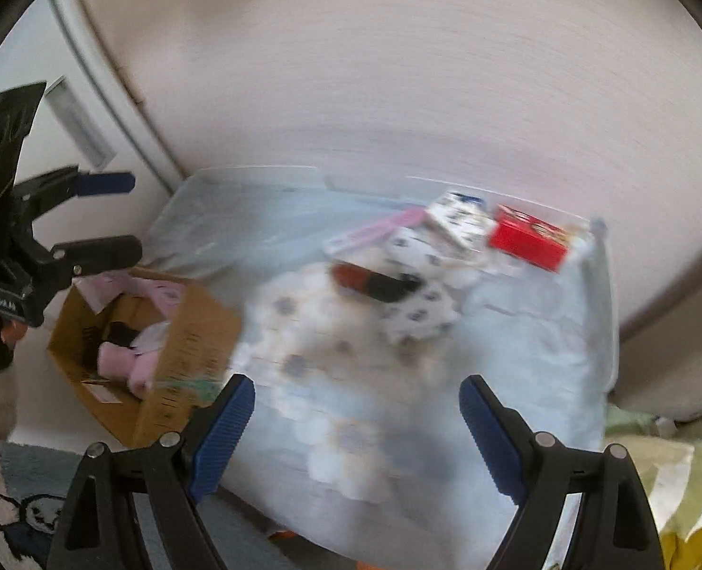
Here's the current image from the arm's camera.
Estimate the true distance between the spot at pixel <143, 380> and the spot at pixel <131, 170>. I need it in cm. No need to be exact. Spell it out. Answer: Thirty-five centimetres.
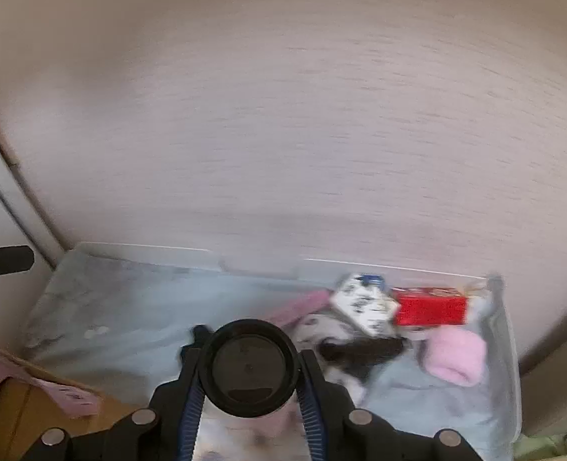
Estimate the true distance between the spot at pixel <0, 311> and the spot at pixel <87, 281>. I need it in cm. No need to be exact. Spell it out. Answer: Sixteen centimetres.
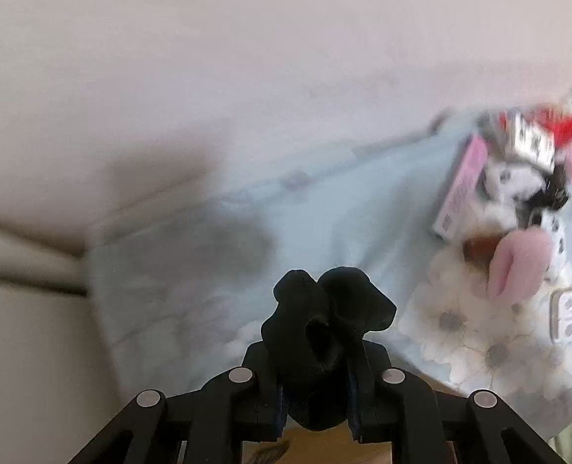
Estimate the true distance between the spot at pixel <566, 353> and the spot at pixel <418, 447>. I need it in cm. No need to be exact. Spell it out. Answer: Thirty-seven centimetres.
